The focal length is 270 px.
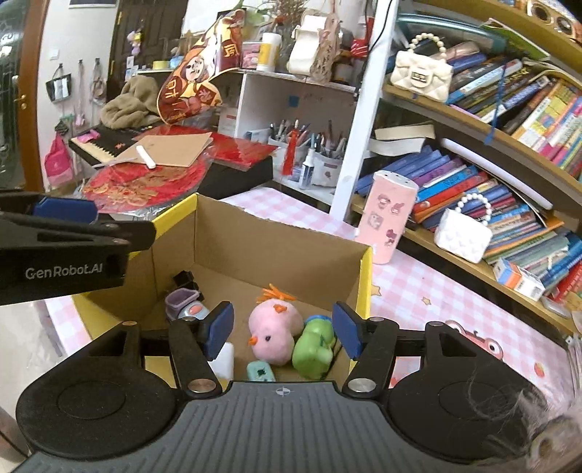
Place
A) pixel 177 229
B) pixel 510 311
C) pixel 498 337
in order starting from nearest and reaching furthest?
pixel 177 229 < pixel 498 337 < pixel 510 311

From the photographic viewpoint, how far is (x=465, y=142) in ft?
1.592

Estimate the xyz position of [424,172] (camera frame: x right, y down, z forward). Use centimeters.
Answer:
(32.9, -16.2, 55.3)

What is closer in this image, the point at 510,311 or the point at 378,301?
the point at 378,301

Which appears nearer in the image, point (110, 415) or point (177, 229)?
point (110, 415)

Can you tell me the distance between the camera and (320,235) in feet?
1.053

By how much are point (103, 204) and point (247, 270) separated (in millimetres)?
391

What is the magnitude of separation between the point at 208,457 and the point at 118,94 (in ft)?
7.943

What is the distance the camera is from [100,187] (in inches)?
21.87

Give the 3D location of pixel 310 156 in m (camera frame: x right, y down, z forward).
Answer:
(0.077, -0.228, 0.703)

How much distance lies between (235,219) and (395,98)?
0.518 metres

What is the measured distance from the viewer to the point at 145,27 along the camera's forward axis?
1.231m

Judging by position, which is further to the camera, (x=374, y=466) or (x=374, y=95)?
(x=374, y=95)

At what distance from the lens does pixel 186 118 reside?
838 mm

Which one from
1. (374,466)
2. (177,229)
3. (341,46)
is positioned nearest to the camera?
(374,466)

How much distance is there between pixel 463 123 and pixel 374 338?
58.6cm

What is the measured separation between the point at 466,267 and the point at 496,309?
12.1 centimetres

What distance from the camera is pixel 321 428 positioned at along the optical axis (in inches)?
1.72

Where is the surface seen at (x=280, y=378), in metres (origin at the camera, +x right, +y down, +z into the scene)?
(-0.001, 0.147, 0.266)

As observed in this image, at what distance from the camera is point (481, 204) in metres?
0.473

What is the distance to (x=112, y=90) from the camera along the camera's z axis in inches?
66.70

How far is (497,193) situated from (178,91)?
0.939 metres

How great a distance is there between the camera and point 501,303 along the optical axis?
1.540 ft
